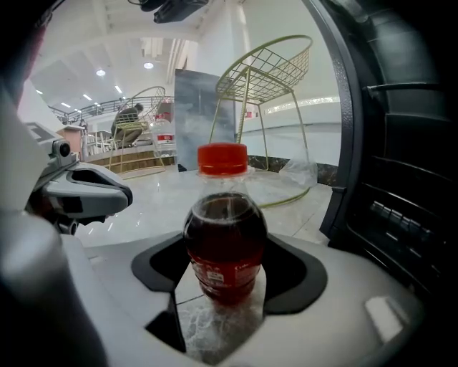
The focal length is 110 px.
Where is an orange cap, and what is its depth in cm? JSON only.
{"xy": [217, 158], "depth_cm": 5.2}
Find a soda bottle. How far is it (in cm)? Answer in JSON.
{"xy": [225, 232], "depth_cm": 5.2}
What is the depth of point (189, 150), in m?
0.774
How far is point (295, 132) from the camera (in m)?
0.505
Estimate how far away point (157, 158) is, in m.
1.120
